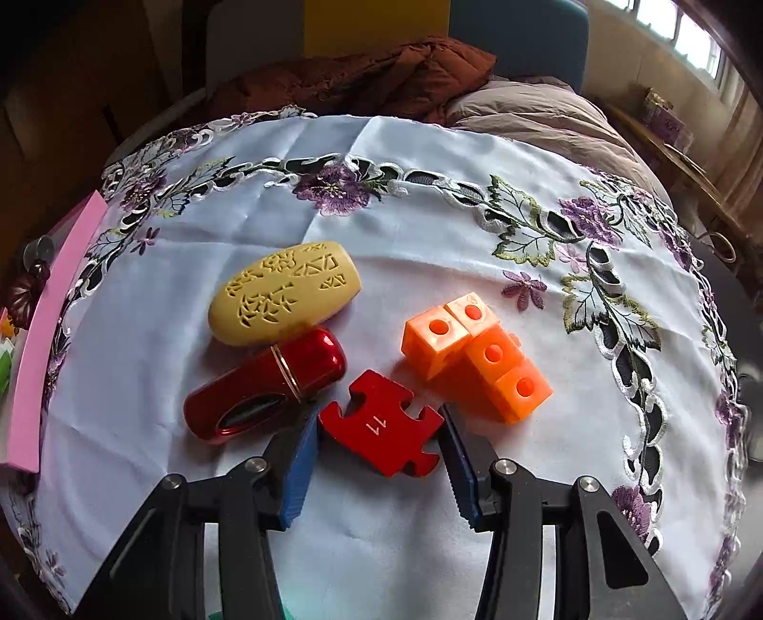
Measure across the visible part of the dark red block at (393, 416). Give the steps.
Real size ≈ 3.1 cm
Endpoints: (364, 458), (412, 392)
Apparent size = √((412 - 364)² + (458 - 392)²) = 82 px
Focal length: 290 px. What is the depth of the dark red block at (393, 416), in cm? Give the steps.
Depth = focal length · real size / apparent size = 290 · 3.1 / 82 = 11.0 cm
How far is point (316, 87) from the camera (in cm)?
38.2
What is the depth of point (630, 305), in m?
0.150
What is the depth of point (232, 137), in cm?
24.2
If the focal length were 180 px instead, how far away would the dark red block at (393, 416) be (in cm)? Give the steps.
Depth = focal length · real size / apparent size = 180 · 3.1 / 82 = 6.8 cm
